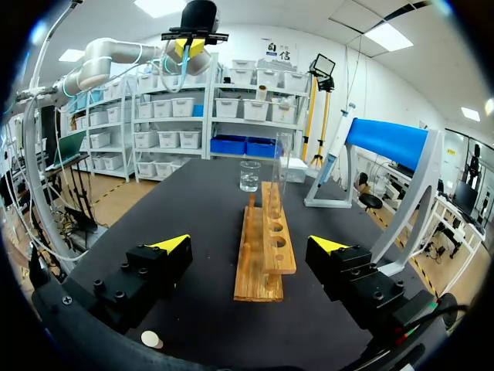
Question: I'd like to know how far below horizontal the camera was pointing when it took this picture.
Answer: Approx. 24 deg

